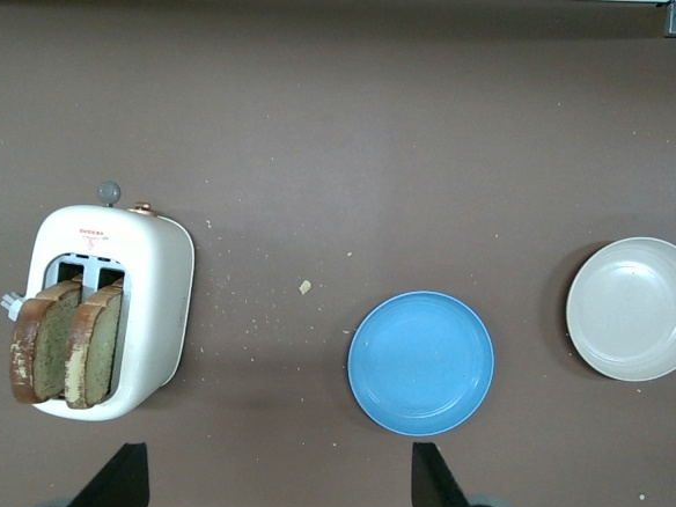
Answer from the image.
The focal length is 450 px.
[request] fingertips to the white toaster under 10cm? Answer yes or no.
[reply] No
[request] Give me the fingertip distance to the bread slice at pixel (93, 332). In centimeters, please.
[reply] It's 29.3cm.
